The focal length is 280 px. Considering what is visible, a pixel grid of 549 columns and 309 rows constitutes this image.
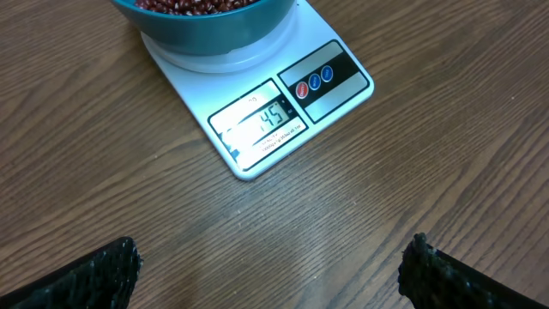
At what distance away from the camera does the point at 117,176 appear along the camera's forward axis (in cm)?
23.7

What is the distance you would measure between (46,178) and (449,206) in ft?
1.139

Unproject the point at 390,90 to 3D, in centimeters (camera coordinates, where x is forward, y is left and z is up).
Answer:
(27.1, -11.2, 6.3)

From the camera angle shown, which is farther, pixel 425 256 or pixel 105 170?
pixel 105 170

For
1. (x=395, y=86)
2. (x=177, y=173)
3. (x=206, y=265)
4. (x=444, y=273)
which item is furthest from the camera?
(x=395, y=86)

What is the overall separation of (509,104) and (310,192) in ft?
0.719

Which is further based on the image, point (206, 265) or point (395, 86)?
point (395, 86)

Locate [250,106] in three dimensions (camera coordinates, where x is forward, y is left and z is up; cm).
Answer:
(23.9, 2.2, 4.1)

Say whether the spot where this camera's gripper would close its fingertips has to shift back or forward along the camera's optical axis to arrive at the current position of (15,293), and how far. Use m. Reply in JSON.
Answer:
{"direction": "back", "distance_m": 0.037}

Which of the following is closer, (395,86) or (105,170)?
(105,170)

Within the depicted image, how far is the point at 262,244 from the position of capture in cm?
22.6

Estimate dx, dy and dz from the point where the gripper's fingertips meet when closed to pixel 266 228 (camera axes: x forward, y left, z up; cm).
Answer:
(13.4, 0.7, -2.7)

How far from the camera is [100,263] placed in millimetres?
76

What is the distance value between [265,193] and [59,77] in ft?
0.738

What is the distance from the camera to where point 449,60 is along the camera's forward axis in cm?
28.4

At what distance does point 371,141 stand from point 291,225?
10.6 centimetres

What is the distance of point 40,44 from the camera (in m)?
0.271

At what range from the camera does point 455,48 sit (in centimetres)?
28.8

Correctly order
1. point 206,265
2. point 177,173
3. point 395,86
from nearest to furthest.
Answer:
point 206,265 → point 177,173 → point 395,86

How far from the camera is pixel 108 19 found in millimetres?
283

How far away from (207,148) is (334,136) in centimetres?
11.6

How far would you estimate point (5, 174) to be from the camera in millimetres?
234

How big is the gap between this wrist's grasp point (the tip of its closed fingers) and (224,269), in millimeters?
142

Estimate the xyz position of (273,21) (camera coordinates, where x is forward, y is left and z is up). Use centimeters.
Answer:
(20.7, 0.2, 9.9)

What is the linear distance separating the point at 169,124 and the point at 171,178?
51mm

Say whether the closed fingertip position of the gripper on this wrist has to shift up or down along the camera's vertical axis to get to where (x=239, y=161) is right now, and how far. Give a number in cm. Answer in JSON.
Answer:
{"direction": "up", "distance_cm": 2.8}

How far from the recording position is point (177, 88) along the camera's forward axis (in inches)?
9.50
